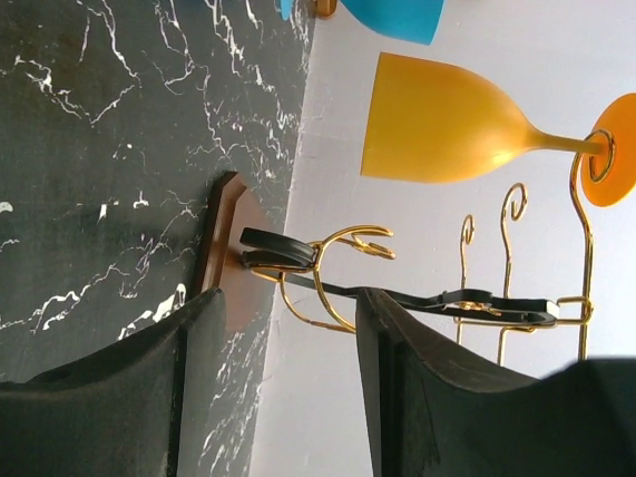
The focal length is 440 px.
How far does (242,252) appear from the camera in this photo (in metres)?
0.380

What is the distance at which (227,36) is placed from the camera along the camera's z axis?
311 millimetres

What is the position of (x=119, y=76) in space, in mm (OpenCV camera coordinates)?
(-84, -68, 184)

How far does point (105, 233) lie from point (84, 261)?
0.018 metres

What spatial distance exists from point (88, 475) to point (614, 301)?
91.7 cm

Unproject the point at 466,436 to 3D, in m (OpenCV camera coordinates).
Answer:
(0.018, 0.024, 0.053)

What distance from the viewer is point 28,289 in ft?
0.486

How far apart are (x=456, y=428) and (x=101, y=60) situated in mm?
181

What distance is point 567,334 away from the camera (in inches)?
31.23

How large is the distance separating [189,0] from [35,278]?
0.173 m

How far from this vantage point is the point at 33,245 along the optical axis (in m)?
0.147

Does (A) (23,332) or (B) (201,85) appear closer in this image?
(A) (23,332)

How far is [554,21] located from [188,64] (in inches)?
29.63

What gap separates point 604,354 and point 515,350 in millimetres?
157

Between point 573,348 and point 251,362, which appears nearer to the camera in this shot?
point 251,362

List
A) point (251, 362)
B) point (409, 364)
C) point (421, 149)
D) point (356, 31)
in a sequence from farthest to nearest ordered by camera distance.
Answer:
point (356, 31), point (251, 362), point (421, 149), point (409, 364)

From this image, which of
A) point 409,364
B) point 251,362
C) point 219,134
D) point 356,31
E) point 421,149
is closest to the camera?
point 409,364

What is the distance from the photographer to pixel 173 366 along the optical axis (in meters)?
0.086

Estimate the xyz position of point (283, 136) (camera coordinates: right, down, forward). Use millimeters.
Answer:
(-49, -143, 619)

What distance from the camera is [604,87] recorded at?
76.1 cm

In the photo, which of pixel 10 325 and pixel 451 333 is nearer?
pixel 10 325

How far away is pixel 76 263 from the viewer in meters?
0.174

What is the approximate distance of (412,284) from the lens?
2.647 ft
